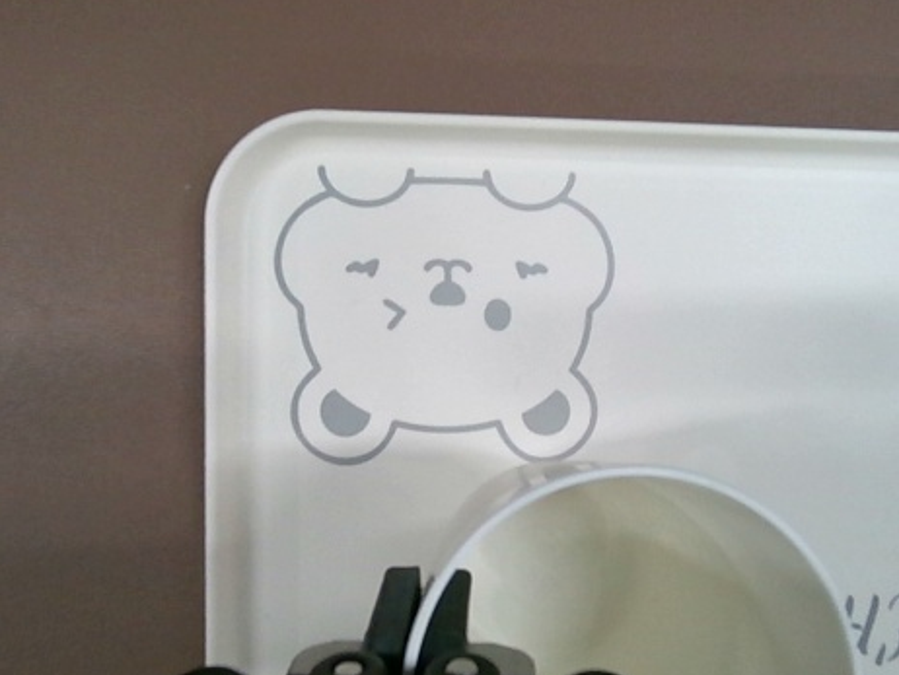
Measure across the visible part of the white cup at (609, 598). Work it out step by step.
Physical size ≈ 8.3 cm
Edges: (444, 559), (851, 656)
Apparent size = sqrt((851 - 444)^2 + (656 - 559)^2) = 418 px
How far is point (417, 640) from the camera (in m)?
0.131
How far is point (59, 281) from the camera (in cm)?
22.3
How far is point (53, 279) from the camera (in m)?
0.223
